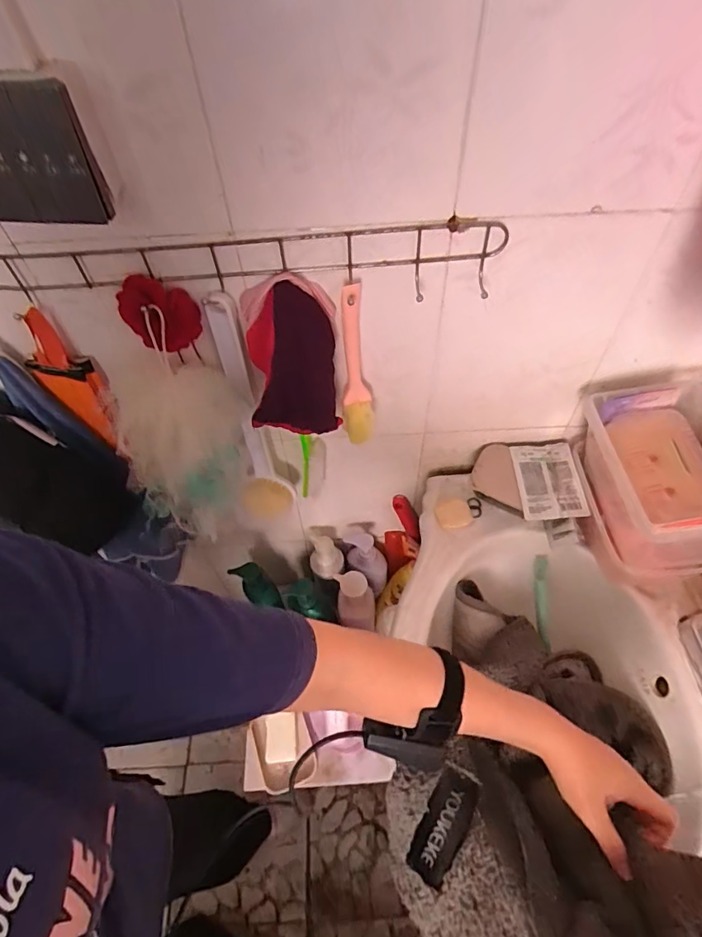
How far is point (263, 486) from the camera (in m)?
0.547
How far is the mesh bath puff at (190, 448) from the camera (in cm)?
55.2
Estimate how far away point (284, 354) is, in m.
0.459
